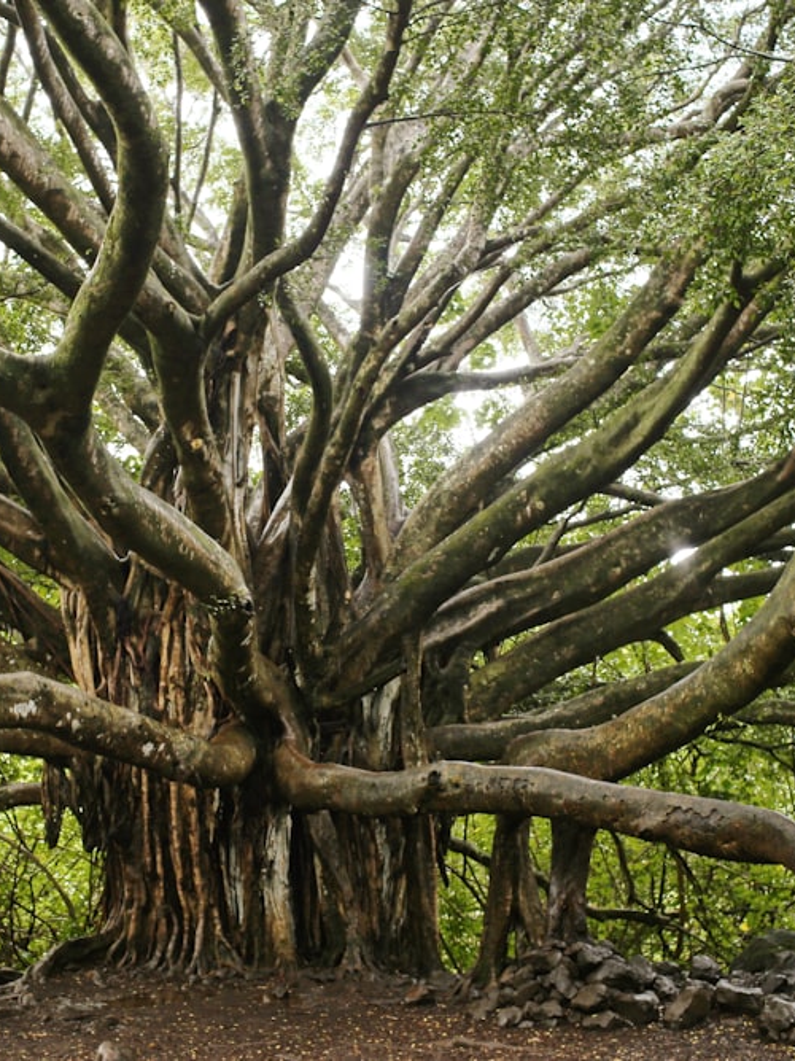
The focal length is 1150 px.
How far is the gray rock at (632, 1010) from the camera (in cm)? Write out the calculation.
Opposite edges: (608, 1006), (661, 1006)
Physical span ≈ 22.9 cm
Span in the image = 661 - 608 = 53 px
Distance from the camera = focal length · physical span / span in the image = 1150 · 22.9 / 53 = 496.9 cm
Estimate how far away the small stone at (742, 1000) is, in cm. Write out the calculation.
Opposite edges: (714, 992), (763, 1005)
Physical span ≈ 21.4 cm
Span in the image = √((763 - 714)² + (1005 - 992)²) = 51 px
Distance from the camera = focal length · physical span / span in the image = 1150 · 21.4 / 51 = 482.5 cm
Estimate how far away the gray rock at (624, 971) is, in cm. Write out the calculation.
Opposite edges: (588, 971), (654, 979)
Physical span ≈ 30.0 cm
Span in the image = √((654 - 588)² + (979 - 971)²) = 66 px
Distance from the camera = focal length · physical span / span in the image = 1150 · 30.0 / 66 = 522.7 cm
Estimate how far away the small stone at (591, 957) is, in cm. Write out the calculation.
Opposite edges: (576, 970), (611, 947)
Physical span ≈ 19.5 cm
Span in the image = √((611 - 576)² + (970 - 947)²) = 42 px
Distance from the camera = focal length · physical span / span in the image = 1150 · 19.5 / 42 = 533.9 cm
